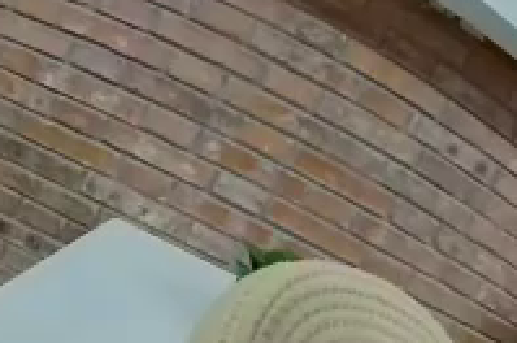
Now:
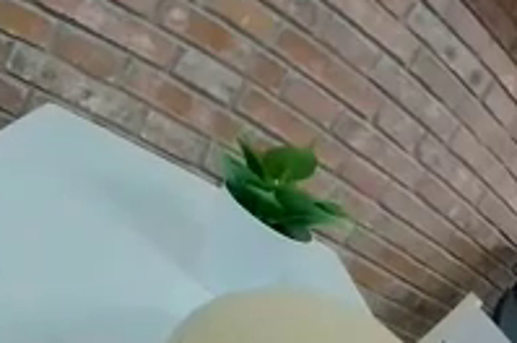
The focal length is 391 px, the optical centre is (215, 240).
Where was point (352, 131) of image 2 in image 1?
[370, 229]
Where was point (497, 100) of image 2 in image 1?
[507, 185]
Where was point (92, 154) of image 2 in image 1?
[145, 259]
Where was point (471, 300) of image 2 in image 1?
out of view
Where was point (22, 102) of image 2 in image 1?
[93, 217]
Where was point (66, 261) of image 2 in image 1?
[116, 336]
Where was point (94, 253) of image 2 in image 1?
[138, 332]
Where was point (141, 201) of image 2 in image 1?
[181, 296]
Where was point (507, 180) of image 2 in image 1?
out of view
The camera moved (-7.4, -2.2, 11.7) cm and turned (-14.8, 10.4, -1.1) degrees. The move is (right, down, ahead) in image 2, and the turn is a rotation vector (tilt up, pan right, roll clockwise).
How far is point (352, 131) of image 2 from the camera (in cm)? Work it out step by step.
Match in image 1: (370, 229)
Lens distortion: too large to triangulate
Depth ≈ 70.0 cm
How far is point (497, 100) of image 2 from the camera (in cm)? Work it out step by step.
Match in image 1: (507, 185)
Lens distortion: too large to triangulate
Depth ≈ 69.4 cm
